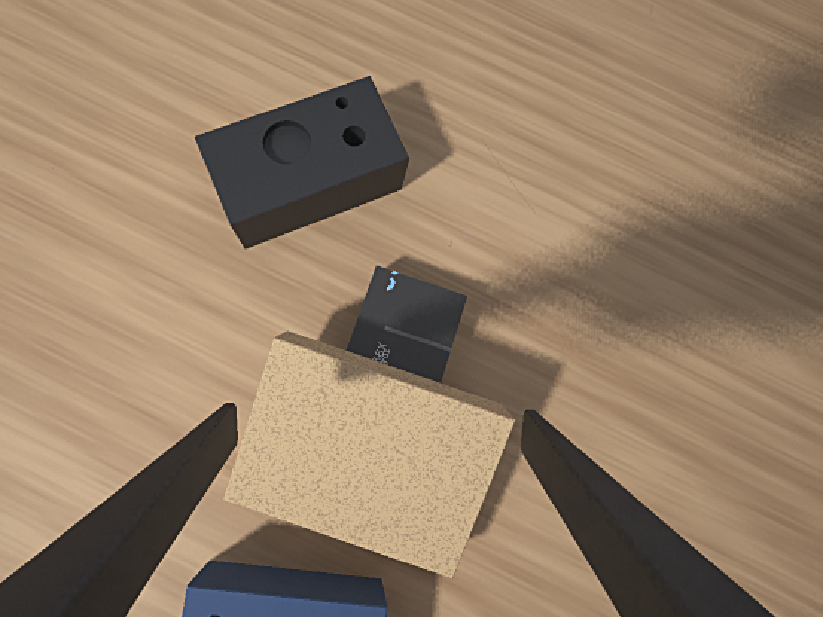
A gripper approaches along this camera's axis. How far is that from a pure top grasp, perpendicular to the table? Around 15°
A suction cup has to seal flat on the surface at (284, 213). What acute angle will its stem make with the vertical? Around 89°
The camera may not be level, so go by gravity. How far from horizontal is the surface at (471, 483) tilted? Around 17°
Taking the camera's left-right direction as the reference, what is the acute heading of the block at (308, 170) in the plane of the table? Around 24°
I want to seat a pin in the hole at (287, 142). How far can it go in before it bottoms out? Around 0.004 meters
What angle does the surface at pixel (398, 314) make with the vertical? Around 90°
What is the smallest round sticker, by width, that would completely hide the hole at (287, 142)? Around 0.022 meters
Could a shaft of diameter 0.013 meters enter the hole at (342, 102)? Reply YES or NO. NO
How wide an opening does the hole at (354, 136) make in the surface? Around 0.010 meters
